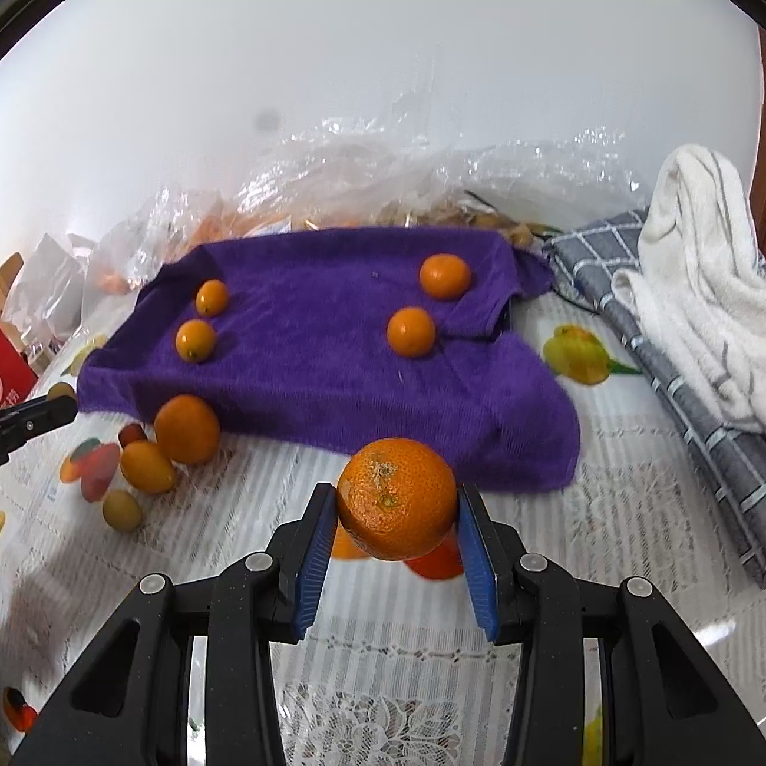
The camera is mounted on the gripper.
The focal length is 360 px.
* **width of the large orange located at [396, 495]:** 3.7 cm
* **farther object (the purple towel | the large orange located at [396, 495]):** The purple towel
